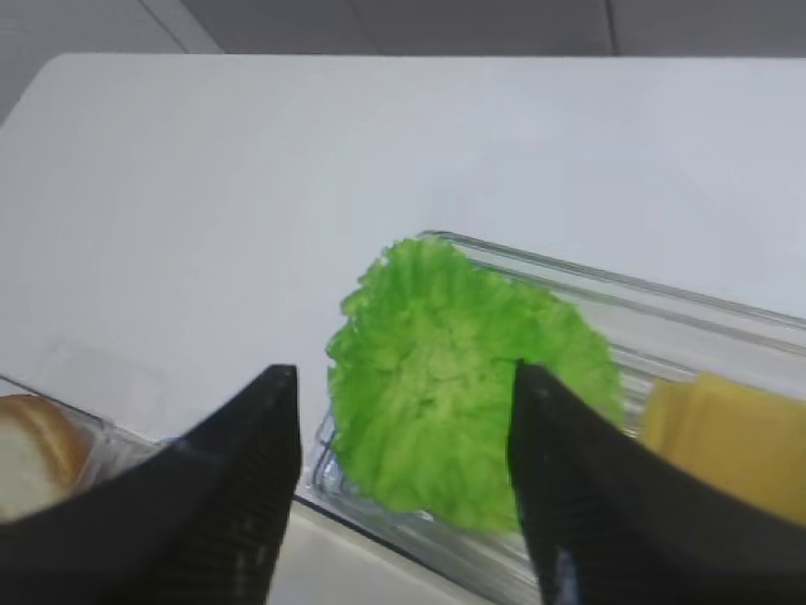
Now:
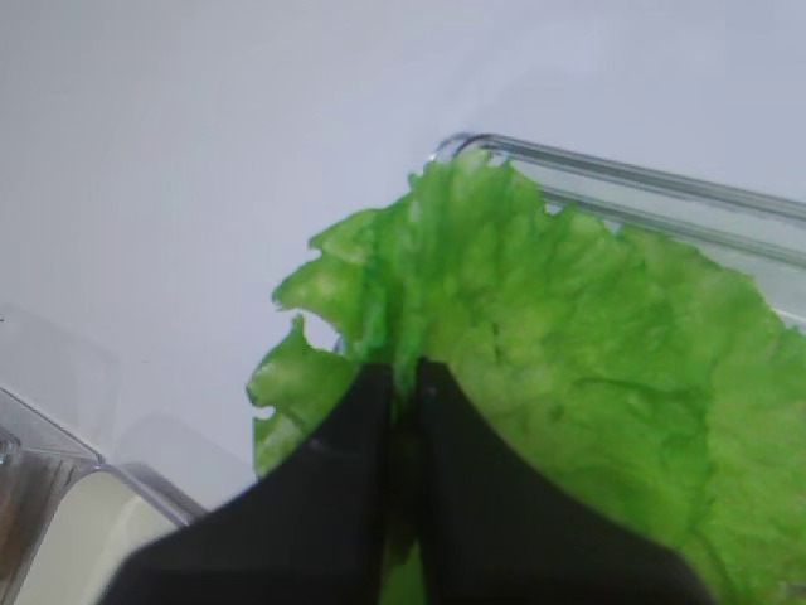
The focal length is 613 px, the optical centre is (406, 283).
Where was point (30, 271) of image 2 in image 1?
[82, 317]
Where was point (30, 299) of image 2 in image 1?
[83, 338]
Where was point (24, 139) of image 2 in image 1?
[71, 217]
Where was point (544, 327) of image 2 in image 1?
[470, 328]
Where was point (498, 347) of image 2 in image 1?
[451, 340]
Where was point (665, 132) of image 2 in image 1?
[538, 231]
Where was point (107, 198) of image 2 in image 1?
[153, 263]
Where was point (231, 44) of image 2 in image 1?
[255, 159]
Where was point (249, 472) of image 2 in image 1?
hidden
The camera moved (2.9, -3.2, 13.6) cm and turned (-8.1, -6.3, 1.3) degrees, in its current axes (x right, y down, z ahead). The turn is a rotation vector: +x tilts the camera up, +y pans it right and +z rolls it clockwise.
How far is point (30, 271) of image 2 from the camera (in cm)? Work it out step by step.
In image 1: (82, 317)
Lens distortion: small
Without the rotation = (82, 317) rotated by (8.1, 6.3, -1.3) degrees = (163, 237)
Shift in x = 163 - 30 = 133 px
Pixels from centre = 163 - 406 = -243 px
Depth = (focal length * move right - pixels from centre * move ahead) / shift = (613 * 2.9 - (-243) * 13.6) / 133 = (1777.7 - (-3304.8)) / 133 = 5082.5 / 133 = 38.2 cm
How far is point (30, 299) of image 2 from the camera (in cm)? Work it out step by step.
In image 1: (83, 338)
Lens distortion: small
Without the rotation = (83, 338) rotated by (8.1, 6.3, -1.3) degrees = (166, 257)
Shift in x = 166 - 30 = 136 px
Pixels from centre = 166 - 406 = -240 px
Depth = (focal length * move right - pixels from centre * move ahead) / shift = (613 * 2.9 - (-240) * 13.6) / 136 = (1777.7 - (-3264)) / 136 = 5041.7 / 136 = 37.1 cm
